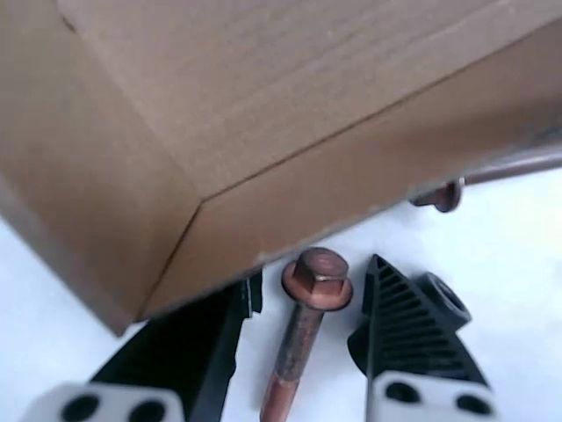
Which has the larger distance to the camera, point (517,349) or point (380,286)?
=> point (517,349)
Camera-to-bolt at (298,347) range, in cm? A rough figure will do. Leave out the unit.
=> 13
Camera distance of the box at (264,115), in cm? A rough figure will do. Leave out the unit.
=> 12
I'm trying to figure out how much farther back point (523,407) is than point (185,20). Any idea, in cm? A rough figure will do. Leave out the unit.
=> 4
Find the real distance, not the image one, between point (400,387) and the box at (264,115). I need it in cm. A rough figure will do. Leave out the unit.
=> 8
